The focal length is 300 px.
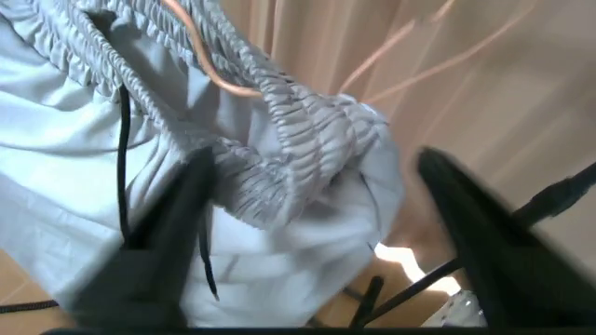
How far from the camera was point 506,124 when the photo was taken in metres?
0.639

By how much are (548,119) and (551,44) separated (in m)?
0.154

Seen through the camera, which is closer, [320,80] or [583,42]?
[583,42]

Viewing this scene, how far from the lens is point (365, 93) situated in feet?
2.481

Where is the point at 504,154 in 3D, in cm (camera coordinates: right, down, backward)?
(48.2, -2.9, -68.8)

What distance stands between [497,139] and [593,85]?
0.184 m

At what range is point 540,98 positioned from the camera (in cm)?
57.1

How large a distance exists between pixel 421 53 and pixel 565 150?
1.199 feet

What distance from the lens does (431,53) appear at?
2.019 feet

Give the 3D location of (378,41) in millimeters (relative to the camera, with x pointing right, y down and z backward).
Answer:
(179, -273, -648)

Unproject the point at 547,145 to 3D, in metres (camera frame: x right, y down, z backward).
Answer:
(0.535, -0.047, -0.631)

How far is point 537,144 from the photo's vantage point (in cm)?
63.7

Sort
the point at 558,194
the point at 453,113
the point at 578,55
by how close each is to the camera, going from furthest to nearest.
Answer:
the point at 453,113 > the point at 578,55 > the point at 558,194

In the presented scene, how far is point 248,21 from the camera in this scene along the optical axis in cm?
75.7

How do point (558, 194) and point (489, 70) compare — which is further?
point (489, 70)

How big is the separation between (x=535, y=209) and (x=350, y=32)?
0.486m

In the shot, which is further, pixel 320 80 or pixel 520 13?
pixel 320 80

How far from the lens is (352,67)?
719mm

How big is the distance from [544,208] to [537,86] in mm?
308

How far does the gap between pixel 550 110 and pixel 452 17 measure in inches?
10.49

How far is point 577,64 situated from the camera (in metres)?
0.509

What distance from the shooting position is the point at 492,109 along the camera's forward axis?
0.635 m

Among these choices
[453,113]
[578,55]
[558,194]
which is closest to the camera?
[558,194]
